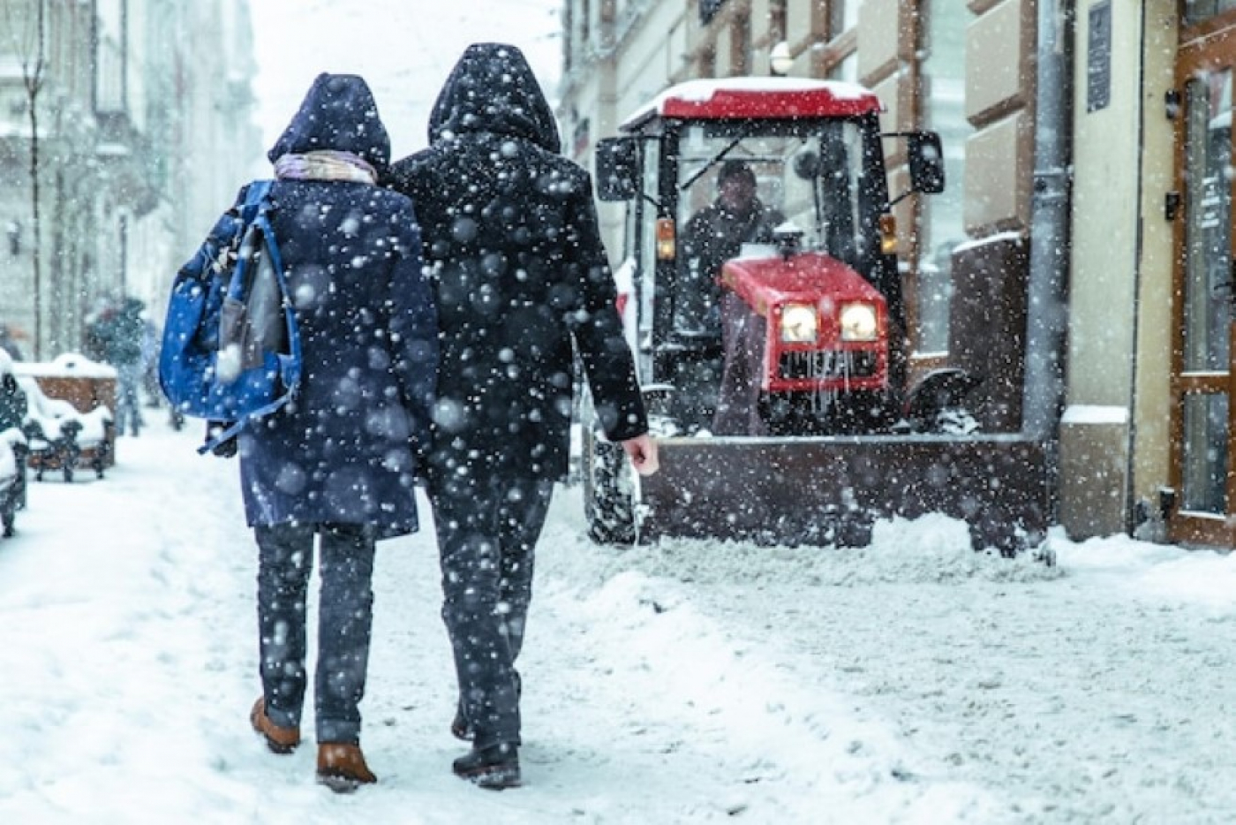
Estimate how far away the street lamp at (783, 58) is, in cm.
975.8
